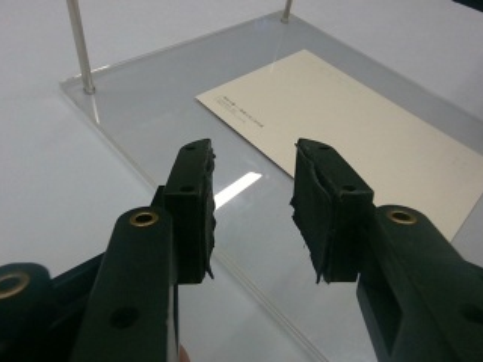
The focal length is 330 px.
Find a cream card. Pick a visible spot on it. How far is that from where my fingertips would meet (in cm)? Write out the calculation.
Where the fingertips would meet: pixel (262, 202), depth ≈ 11.4 cm
Cream card: pixel (296, 100), depth ≈ 25.5 cm
Ahead = object depth - fingertip depth = 25.5 - 11.4 = 14.1 cm
Right of the fingertips ≈ 3.9 cm
Down from the fingertips ≈ -7.1 cm
Straight-line distance = sqrt(ahead^2 + right^2 + down^2) = sqrt(14.1^2 + 3.9^2 + (-7.1)^2) = 16.3 cm
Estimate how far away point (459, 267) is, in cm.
6.1
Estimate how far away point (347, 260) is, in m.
0.086
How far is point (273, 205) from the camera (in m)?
0.187
